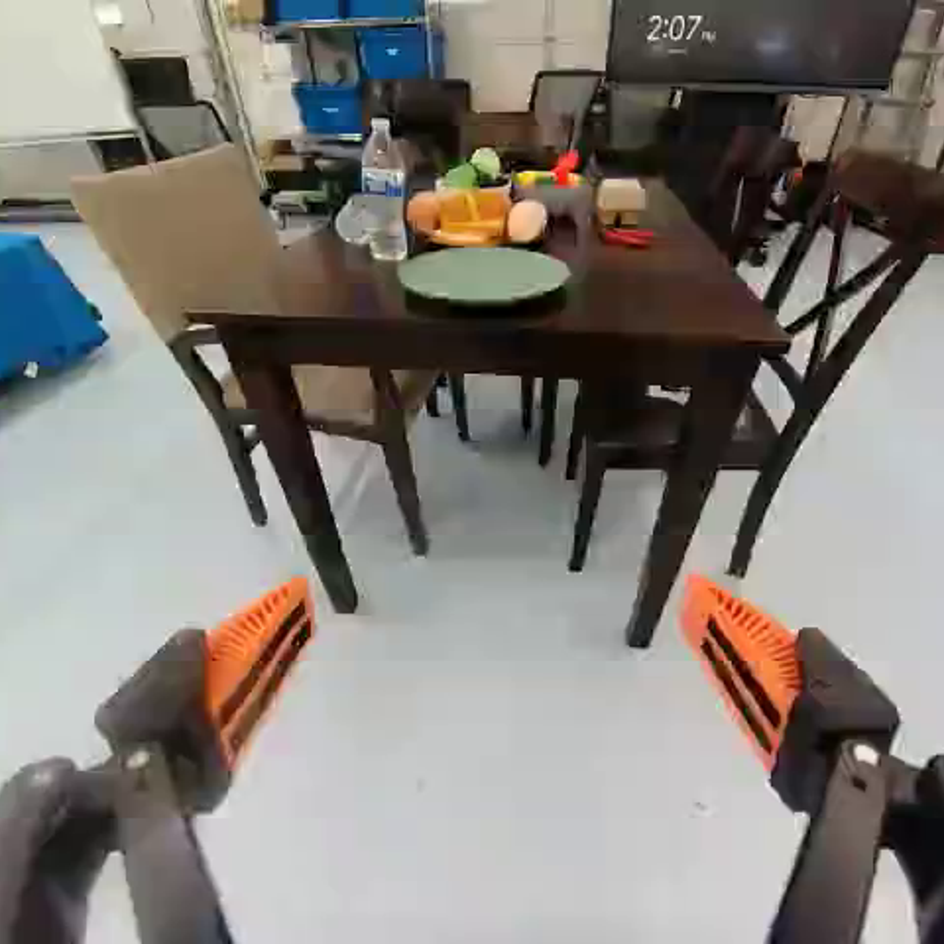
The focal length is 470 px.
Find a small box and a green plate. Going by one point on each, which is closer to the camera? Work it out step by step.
Small box: at (329, 107), depth: about 318.7 cm
Green plate: at (461, 276), depth: about 70.3 cm
Comparison: 70.3 < 318.7
Closer to the camera: green plate
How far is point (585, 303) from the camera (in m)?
0.65
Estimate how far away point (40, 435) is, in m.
1.62
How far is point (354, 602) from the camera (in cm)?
108.0
